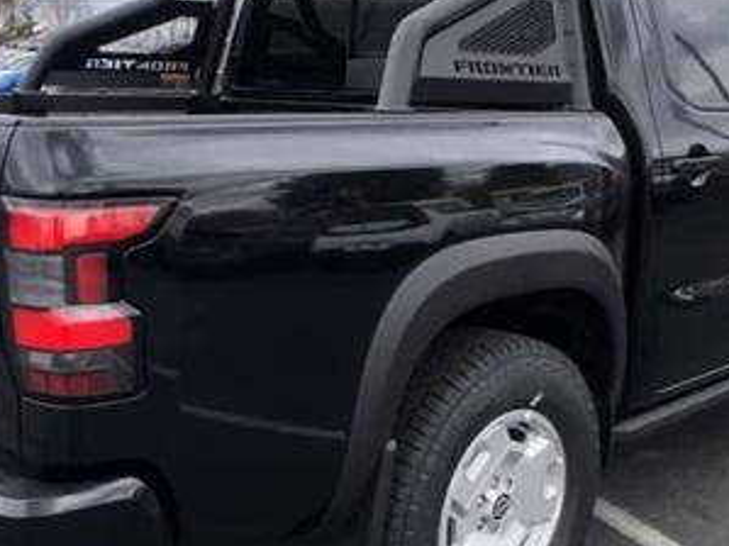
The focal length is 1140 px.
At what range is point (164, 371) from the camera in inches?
83.9

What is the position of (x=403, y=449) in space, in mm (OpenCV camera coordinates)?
(90, 406, 2605)

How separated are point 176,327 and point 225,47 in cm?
239

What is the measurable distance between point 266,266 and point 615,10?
60.7 inches

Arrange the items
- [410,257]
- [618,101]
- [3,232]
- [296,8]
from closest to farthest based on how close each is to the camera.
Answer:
[3,232]
[410,257]
[618,101]
[296,8]

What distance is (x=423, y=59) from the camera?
2.95m

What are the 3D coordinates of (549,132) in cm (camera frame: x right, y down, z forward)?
(48, -36, 290)

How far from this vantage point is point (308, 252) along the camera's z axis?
229 centimetres

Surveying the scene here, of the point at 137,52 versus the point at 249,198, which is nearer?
the point at 249,198

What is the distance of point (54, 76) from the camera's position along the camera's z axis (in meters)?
4.48

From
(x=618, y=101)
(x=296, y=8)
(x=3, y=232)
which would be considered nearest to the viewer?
(x=3, y=232)

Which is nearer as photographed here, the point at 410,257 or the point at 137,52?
the point at 410,257

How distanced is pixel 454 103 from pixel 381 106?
259 millimetres

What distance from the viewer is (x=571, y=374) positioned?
2.94 metres

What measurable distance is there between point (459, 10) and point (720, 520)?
1.96m

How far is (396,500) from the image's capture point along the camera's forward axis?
2564 mm

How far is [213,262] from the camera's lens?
2149mm

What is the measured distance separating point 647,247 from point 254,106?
5.26 ft

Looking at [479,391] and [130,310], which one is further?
[479,391]

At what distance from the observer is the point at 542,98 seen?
311 cm

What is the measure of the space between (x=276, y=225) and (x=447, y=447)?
72cm

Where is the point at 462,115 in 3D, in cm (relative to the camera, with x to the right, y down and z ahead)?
(23, -38, 272)

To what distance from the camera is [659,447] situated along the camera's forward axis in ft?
14.6
